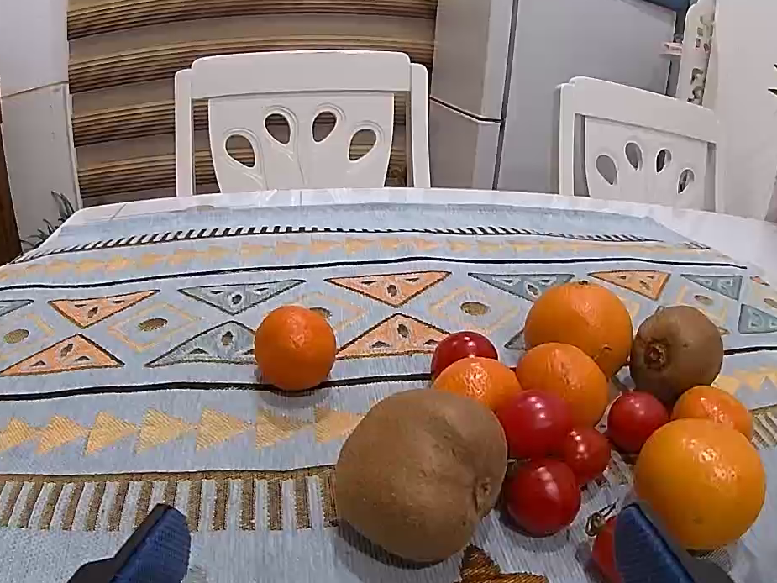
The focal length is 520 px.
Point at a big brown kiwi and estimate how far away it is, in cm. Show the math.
Location: (420, 473)
Edge pixels: (373, 544), (469, 397)
Size in pixels = √((469 − 373)² + (544 − 397)²) = 176 px
Real size ≈ 5.8 cm
Distance from the camera = focal length × real size / size in pixels = 520 × 5.8 / 176 = 17.1 cm
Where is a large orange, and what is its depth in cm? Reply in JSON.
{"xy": [699, 484], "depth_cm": 16.2}
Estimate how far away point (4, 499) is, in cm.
16.8
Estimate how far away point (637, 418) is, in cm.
21.8
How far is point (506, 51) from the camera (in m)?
1.035
